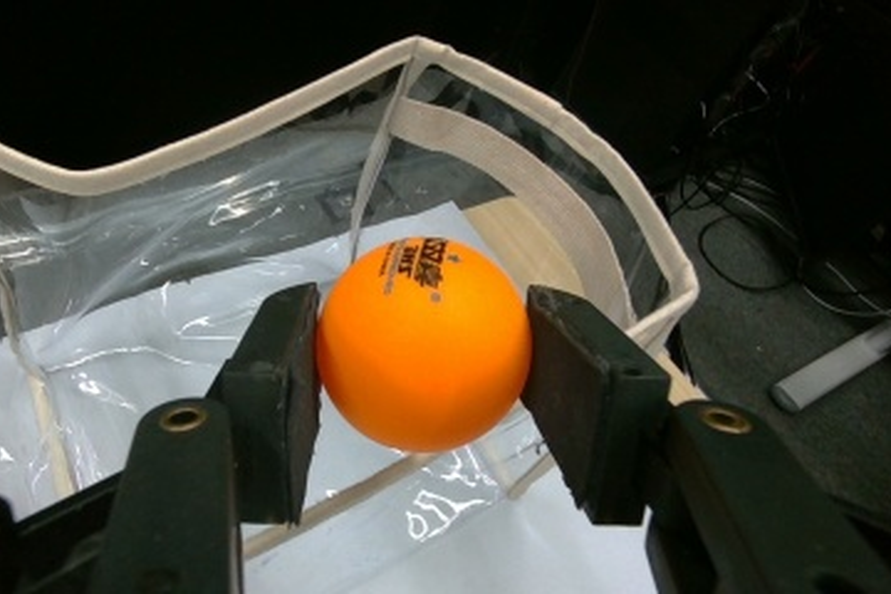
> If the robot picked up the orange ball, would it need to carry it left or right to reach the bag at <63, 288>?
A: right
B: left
B
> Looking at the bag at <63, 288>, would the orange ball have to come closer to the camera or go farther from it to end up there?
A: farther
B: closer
A
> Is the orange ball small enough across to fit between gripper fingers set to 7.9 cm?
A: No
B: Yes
B
